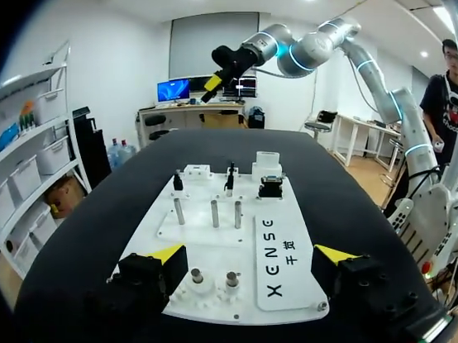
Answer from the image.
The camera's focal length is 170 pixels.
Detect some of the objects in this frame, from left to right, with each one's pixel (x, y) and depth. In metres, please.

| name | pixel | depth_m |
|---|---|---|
| computer monitor | [174, 89] | 2.481 |
| black connector | [177, 181] | 0.282 |
| metal peg | [179, 214] | 0.224 |
| metal peg | [197, 277] | 0.125 |
| computer monitor | [197, 84] | 2.615 |
| metal peg | [215, 218] | 0.223 |
| metal peg | [232, 281] | 0.125 |
| white assembly board | [249, 256] | 0.193 |

